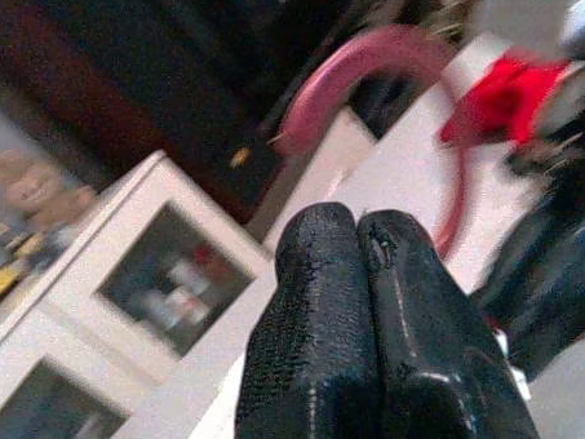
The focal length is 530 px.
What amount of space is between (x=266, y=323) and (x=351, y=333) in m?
0.012

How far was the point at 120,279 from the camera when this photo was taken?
1078 mm

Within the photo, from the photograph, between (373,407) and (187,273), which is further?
(187,273)

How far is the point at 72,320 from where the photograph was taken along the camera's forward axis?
3.098 feet

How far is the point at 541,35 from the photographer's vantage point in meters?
0.136

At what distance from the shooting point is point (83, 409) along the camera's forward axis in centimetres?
94.9

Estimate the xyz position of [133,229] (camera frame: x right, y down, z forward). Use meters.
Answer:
(-0.313, 0.019, 1.044)

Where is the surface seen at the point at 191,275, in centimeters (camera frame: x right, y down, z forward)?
(-22.8, 12.7, 120.2)

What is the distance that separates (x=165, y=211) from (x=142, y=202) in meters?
0.066

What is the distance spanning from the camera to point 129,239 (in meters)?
1.034

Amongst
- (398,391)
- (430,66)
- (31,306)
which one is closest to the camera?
(398,391)

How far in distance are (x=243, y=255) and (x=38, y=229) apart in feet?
1.624

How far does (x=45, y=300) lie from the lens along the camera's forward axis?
3.040ft

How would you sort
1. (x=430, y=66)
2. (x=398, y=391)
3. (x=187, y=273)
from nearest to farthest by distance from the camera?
(x=398, y=391) < (x=430, y=66) < (x=187, y=273)

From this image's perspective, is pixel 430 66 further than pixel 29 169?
No

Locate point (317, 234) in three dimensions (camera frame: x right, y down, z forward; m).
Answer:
(0.004, 0.002, 0.080)

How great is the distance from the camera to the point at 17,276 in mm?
1150

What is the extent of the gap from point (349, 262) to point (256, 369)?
0.064 feet

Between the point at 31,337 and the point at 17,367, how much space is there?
0.162ft

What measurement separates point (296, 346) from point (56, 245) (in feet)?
3.345

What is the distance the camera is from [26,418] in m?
0.905

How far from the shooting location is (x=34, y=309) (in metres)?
0.914

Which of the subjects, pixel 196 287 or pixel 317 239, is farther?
pixel 196 287
